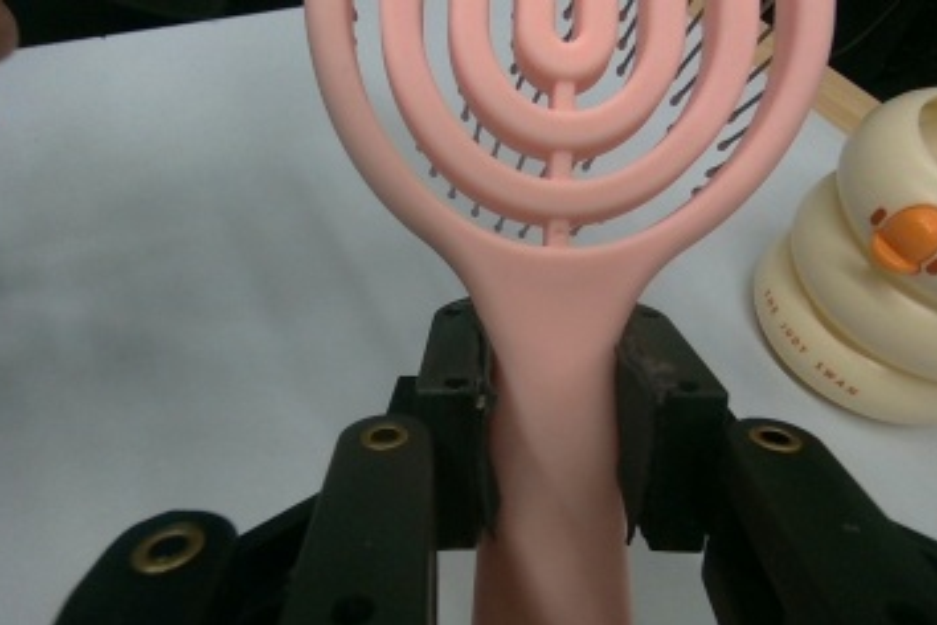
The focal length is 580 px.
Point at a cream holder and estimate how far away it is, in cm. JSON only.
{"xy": [903, 276], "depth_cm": 18.2}
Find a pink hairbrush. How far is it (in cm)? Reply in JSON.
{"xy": [554, 287], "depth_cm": 8.2}
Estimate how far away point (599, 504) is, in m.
0.084
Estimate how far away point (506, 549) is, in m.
0.081
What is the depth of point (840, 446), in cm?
22.8
